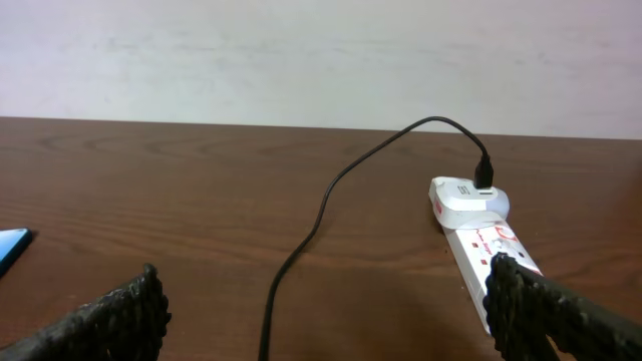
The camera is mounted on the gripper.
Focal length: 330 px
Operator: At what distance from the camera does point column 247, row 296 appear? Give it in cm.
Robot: ~29.0 cm
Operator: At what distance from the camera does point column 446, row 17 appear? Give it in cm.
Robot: ~51.4 cm
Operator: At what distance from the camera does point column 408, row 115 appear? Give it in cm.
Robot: ~59.8 cm
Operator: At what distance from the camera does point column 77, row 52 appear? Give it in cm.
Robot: ~57.8 cm
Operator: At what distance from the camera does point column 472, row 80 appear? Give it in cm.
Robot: ~56.1 cm
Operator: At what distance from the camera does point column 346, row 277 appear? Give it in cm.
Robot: ~31.0 cm
